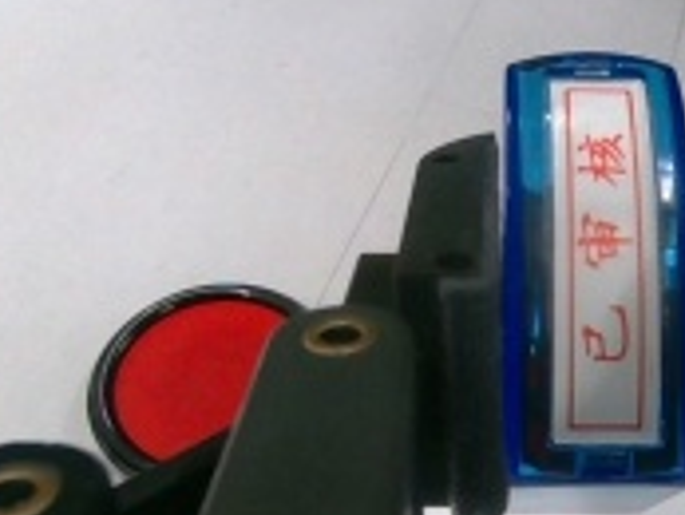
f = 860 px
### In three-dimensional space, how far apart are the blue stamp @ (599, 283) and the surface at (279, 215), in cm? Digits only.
22.2

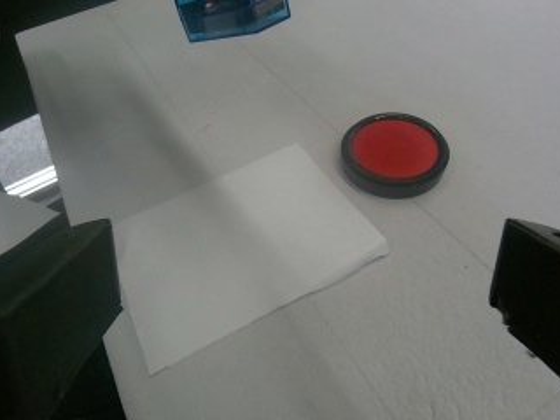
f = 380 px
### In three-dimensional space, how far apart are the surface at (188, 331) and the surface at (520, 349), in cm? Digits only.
16.6

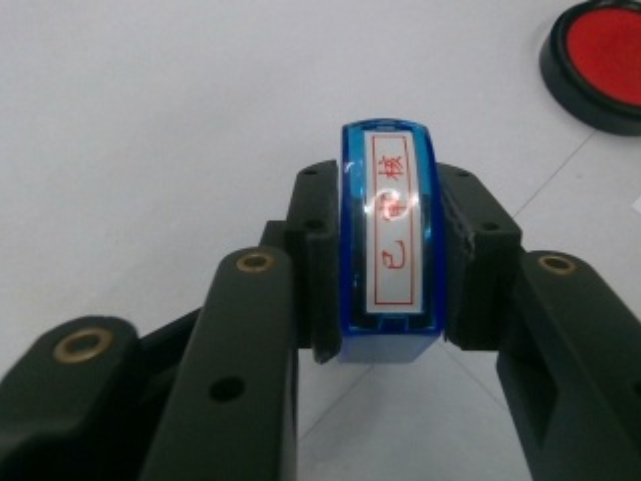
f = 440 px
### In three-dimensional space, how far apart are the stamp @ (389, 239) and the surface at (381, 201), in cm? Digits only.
0.9

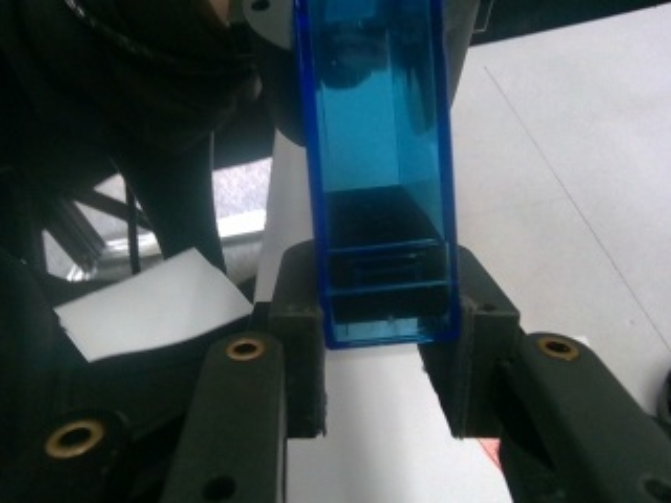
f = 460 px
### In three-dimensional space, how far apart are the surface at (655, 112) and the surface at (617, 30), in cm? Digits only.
13.8

